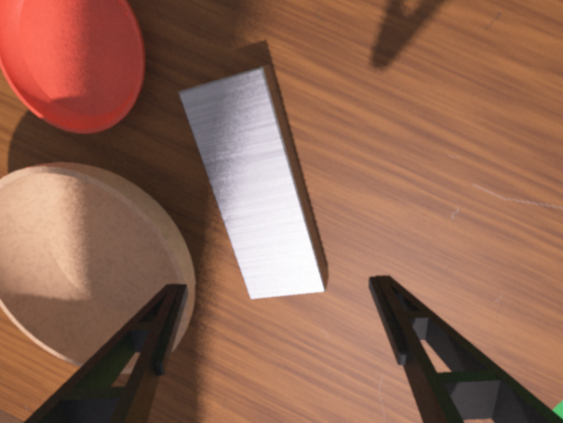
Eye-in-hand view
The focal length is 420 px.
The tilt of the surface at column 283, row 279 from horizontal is 0 deg.
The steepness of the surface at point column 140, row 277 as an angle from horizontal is 0 deg.
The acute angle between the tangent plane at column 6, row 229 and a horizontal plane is 66 deg.
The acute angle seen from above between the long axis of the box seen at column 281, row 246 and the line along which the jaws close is 76 deg.
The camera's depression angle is 63 deg.
